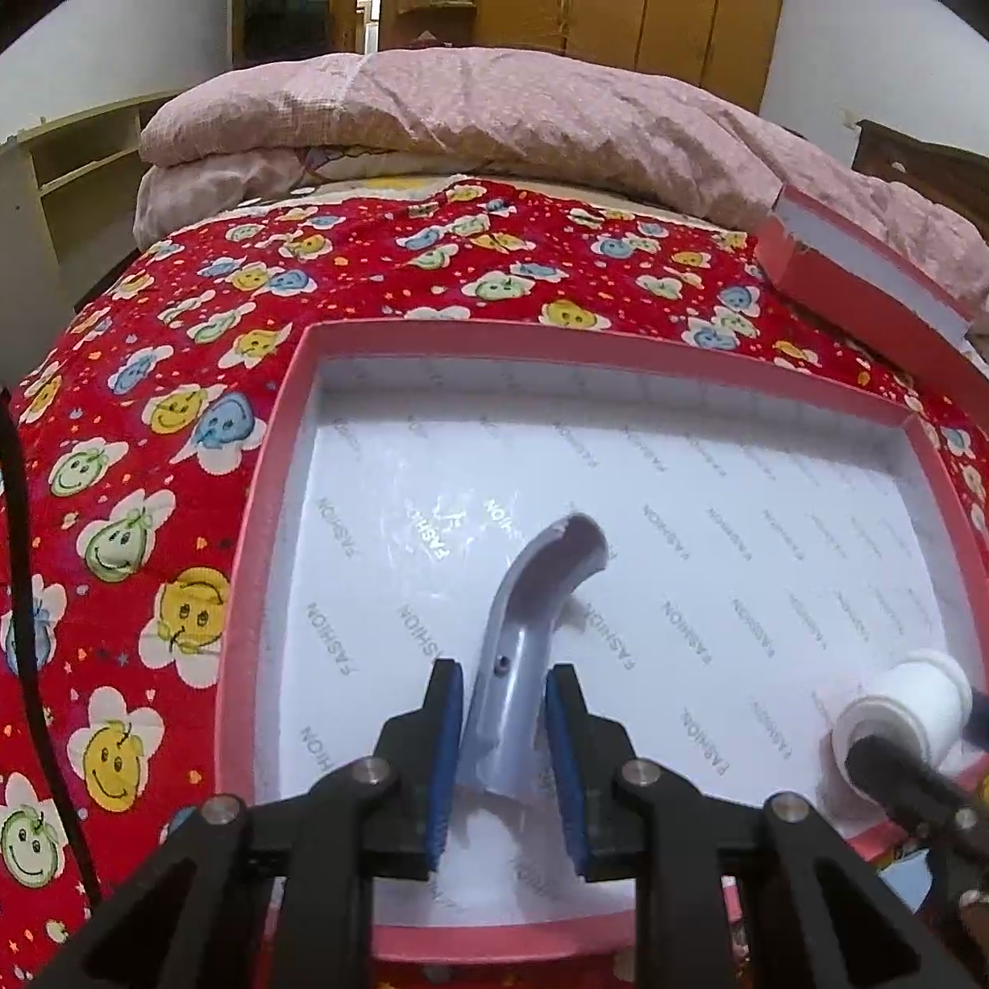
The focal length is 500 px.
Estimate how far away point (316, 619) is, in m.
0.130
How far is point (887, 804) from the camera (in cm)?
9.7
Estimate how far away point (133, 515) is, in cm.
13.3
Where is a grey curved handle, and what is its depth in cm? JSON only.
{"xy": [500, 758], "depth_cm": 11.3}
